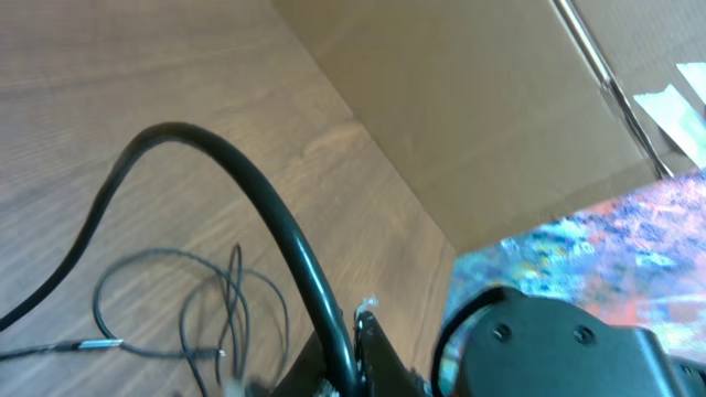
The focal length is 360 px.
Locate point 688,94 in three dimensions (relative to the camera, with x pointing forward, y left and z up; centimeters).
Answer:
(60.1, -56.6, 17.8)

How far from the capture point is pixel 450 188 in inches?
33.16

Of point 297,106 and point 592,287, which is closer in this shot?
point 297,106

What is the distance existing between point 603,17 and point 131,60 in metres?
0.728

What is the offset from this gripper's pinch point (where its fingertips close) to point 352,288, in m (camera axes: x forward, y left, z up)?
(0.470, 0.002, -0.107)

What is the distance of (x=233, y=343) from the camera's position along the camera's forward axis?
15.27 inches

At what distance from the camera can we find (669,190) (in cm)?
69.4

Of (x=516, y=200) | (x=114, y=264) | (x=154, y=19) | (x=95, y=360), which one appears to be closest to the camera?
(x=95, y=360)

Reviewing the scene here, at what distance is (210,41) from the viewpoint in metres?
0.578

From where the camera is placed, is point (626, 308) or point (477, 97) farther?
point (626, 308)

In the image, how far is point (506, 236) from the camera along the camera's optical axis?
85.0 centimetres

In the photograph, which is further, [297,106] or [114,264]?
[297,106]

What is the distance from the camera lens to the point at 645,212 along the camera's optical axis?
2.389ft

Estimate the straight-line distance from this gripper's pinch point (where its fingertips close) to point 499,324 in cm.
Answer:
6.4

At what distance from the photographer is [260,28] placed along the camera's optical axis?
705mm

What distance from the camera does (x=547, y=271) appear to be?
0.869 metres

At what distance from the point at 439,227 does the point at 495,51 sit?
0.417 meters

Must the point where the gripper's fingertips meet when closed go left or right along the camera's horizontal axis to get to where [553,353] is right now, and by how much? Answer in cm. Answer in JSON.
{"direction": "right", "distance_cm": 6.8}

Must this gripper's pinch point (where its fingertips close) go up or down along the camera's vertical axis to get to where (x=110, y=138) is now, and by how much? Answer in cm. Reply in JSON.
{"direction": "up", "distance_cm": 10.0}

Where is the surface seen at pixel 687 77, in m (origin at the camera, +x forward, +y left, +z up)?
(0.592, -0.556, 0.203)

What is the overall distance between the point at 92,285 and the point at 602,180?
841mm

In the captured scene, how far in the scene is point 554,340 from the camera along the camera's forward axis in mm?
122

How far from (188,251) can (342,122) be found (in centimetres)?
46.6

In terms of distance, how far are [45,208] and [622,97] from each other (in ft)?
2.767

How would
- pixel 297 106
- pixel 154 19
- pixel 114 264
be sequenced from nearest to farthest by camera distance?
pixel 114 264
pixel 154 19
pixel 297 106

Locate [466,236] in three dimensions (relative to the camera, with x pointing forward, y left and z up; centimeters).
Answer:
(88.8, -27.7, -9.2)

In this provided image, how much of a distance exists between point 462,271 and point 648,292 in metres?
0.406
